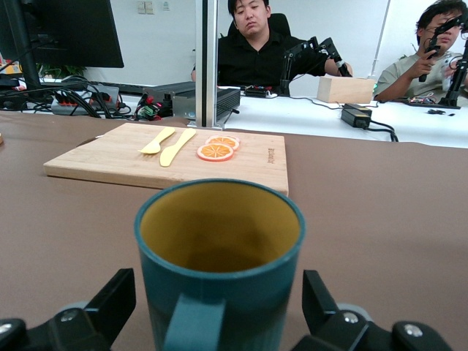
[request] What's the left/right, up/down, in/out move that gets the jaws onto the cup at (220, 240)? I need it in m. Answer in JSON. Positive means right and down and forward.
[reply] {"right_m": 0.001, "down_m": -0.026, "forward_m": 0.003}
